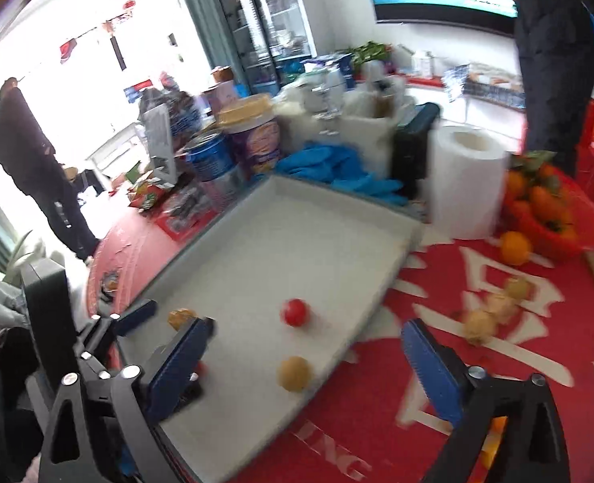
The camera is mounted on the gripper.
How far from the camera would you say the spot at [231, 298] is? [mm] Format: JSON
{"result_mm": 240}
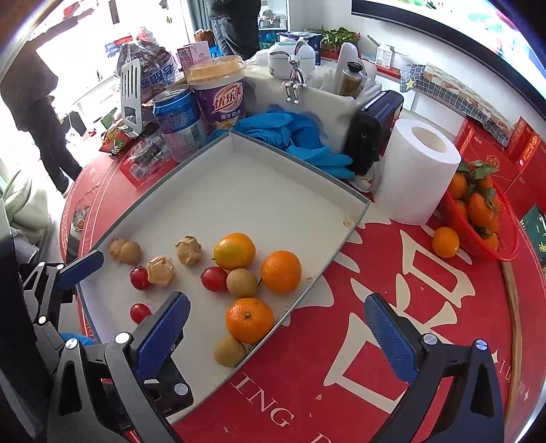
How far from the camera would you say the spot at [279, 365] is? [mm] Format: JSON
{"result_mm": 153}
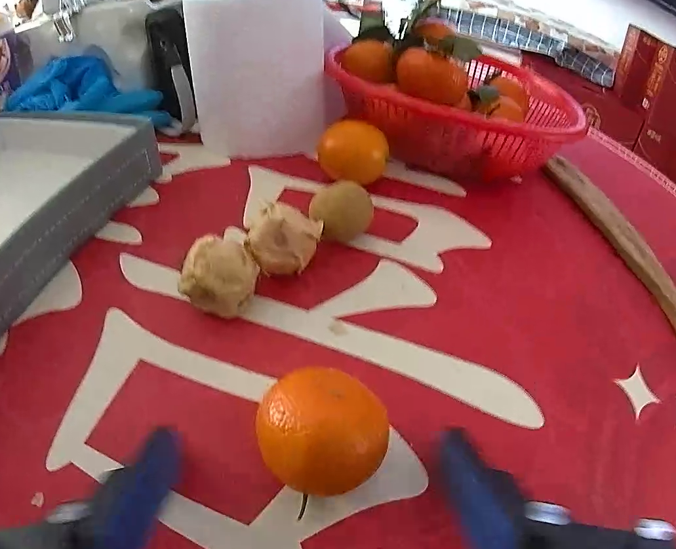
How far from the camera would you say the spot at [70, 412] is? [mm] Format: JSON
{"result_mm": 115}
